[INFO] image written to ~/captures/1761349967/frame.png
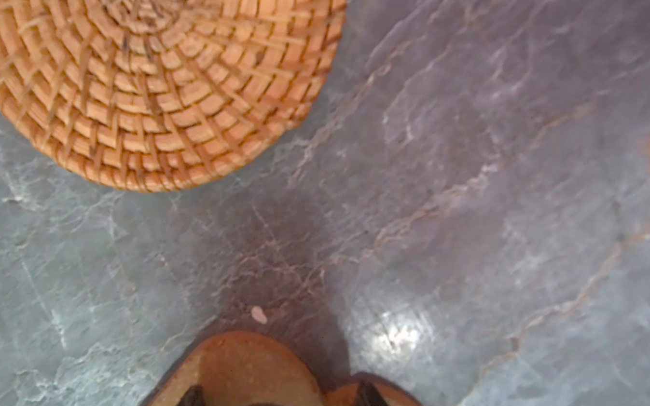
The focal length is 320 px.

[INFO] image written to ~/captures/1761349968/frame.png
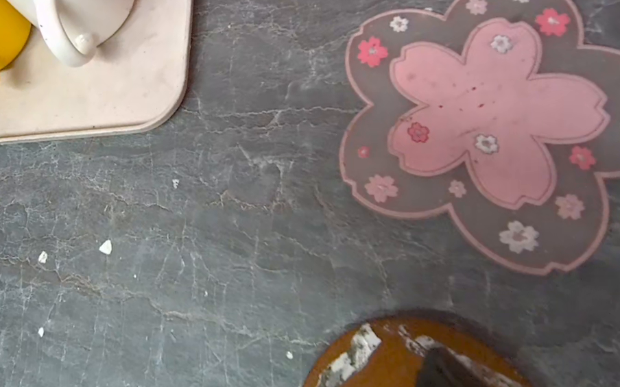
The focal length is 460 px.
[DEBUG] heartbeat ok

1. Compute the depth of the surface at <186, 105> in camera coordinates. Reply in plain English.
0.300m from the camera.
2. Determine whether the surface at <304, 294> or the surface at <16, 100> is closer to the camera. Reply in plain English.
The surface at <304, 294> is closer.
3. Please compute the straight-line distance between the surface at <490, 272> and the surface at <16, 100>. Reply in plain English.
It's about 0.330m.
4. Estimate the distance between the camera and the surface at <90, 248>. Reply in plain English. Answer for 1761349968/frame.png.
It's about 0.282m away.
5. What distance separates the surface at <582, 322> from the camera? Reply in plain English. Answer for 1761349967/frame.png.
Approximately 0.111m.
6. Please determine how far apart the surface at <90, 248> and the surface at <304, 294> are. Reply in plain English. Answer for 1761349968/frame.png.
I get 0.137m.
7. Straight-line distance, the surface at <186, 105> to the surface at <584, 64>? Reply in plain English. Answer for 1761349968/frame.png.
That's roughly 0.219m.
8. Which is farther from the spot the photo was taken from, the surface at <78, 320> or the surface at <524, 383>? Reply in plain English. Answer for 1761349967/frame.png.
The surface at <524, 383> sits farther back.
